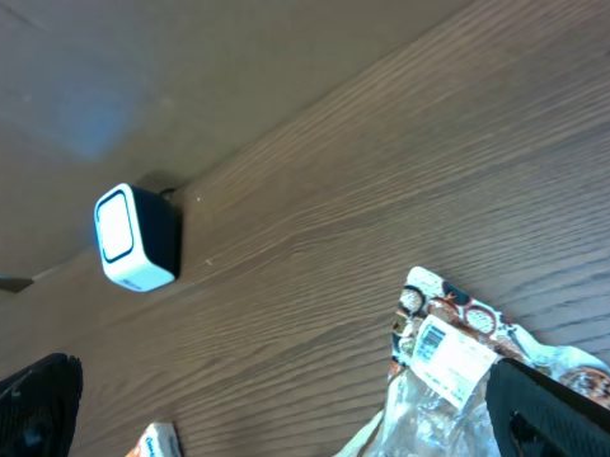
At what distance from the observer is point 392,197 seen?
0.36 metres

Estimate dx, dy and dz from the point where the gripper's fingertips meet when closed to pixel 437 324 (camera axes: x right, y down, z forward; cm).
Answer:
(9.0, 2.9, 17.8)

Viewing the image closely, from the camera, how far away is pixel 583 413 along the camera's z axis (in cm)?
6.9

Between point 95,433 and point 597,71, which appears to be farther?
point 95,433

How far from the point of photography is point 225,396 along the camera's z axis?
41.0 cm

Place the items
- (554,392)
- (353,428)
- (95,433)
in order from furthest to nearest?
(95,433)
(353,428)
(554,392)

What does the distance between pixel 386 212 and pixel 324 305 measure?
9.9cm

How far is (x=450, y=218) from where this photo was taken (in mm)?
321

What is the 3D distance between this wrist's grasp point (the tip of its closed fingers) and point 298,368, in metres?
0.29

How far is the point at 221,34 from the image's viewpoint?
0.38 meters

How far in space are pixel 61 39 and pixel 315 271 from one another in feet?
1.04

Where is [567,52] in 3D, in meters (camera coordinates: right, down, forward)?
(0.192, -0.129, 0.304)

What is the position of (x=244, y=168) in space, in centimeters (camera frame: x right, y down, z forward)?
(-7.5, -7.5, 50.9)

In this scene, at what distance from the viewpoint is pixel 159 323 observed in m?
0.52

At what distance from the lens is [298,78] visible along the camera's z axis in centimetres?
43.0

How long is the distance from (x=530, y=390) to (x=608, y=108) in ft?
0.90

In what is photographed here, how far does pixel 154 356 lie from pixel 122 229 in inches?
6.40

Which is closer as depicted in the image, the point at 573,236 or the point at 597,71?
the point at 573,236

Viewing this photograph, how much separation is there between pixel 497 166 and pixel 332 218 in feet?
0.49

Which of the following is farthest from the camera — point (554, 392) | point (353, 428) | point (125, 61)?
point (125, 61)

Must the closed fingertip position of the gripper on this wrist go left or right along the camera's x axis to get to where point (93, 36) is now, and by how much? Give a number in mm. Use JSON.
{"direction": "left", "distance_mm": 190}

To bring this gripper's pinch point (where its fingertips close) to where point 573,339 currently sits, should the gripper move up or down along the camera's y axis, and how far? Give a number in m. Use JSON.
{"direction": "down", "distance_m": 0.032}

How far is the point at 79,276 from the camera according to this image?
2.376 ft

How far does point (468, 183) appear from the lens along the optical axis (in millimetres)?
321

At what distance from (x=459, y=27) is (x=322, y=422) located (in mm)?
363

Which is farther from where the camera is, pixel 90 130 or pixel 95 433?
pixel 95 433

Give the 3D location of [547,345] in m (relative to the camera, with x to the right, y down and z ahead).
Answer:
(0.148, 0.072, 0.256)
